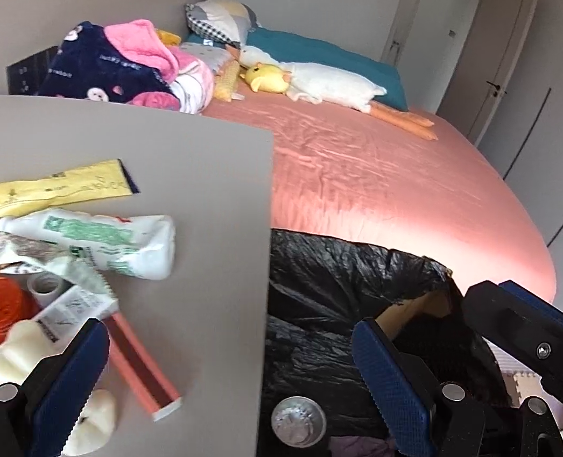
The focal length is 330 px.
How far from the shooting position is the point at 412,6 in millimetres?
3147

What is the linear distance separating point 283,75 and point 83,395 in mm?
1547

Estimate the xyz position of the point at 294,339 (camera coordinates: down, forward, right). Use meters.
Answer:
(0.184, 0.534, 0.025)

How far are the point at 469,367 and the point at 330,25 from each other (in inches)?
115.78

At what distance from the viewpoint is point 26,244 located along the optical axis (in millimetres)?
145

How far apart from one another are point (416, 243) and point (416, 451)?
0.982 m

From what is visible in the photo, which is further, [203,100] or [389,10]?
[389,10]

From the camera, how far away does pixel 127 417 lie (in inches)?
5.89

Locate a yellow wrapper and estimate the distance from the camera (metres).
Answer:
(59,190), 0.234 metres

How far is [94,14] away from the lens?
636 millimetres

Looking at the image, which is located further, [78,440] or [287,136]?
[287,136]

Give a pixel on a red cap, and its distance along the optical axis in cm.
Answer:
(2, 306), 13.7 cm

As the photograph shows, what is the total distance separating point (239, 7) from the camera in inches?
67.37

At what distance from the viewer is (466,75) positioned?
2597mm

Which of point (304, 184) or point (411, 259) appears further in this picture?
point (304, 184)

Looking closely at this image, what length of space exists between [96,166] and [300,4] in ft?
9.399

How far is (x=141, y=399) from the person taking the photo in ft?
0.480

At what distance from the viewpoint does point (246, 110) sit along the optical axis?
121.6 cm

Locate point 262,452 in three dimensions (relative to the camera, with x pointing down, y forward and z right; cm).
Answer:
(31.2, 38.9, -1.6)

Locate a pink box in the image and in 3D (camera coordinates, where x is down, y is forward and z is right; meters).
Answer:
(145, 376), at (0.079, 0.155, -0.071)
